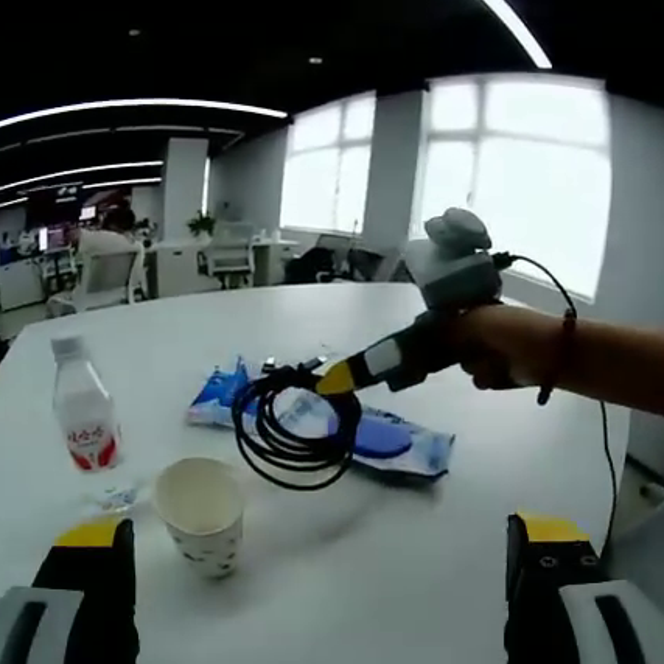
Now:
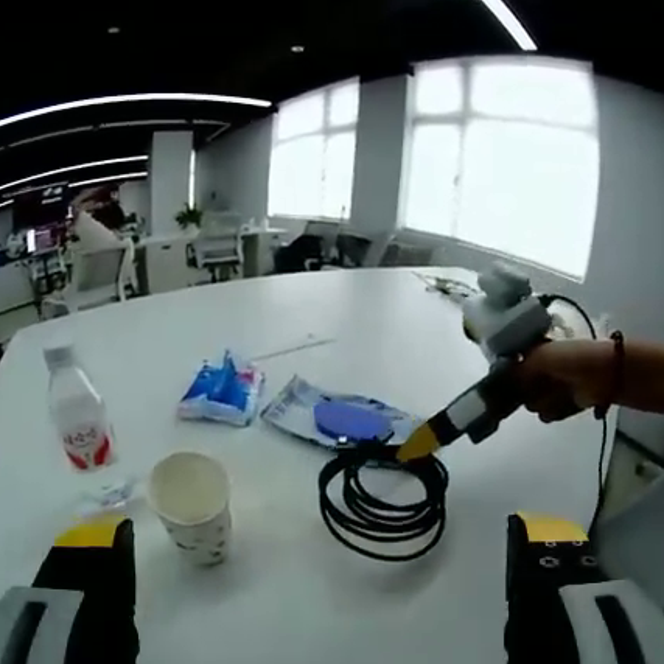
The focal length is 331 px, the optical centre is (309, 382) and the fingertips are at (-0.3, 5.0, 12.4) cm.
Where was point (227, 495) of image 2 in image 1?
[239, 507]
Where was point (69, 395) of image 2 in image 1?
[76, 390]
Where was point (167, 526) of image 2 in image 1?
[174, 535]
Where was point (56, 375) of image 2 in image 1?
[64, 368]
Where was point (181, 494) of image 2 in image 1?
[189, 502]
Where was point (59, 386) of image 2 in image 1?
[66, 380]
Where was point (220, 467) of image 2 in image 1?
[231, 476]
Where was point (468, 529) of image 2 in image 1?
[476, 541]
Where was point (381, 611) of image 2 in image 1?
[388, 624]
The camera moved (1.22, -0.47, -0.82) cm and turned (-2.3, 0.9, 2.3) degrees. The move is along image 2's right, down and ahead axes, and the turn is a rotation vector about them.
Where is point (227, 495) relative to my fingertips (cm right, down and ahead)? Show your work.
Same point in image 1: (239, 507)
Lens distortion: too large to triangulate
Estimated depth: about 22.1 cm
Right of the camera: about -5.9 cm
Down from the camera: about 8.1 cm
From the fingertips = (right, down, depth) - fingertips = (-5.9, 8.1, 22.1) - (-0.3, 5.0, 12.4) = (-5.6, 3.1, 9.7) cm
Between the fingers? no
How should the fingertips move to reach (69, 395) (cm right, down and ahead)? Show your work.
Same point in image 1: (76, 390)
Lens distortion: too large to triangulate
Estimated depth: about 21.3 cm
Right of the camera: about -19.3 cm
Down from the camera: about 1.1 cm
From the fingertips = (right, down, depth) - fingertips = (-19.3, 1.1, 21.3) - (-0.3, 5.0, 12.4) = (-19.0, -3.9, 8.9) cm
Between the fingers? no
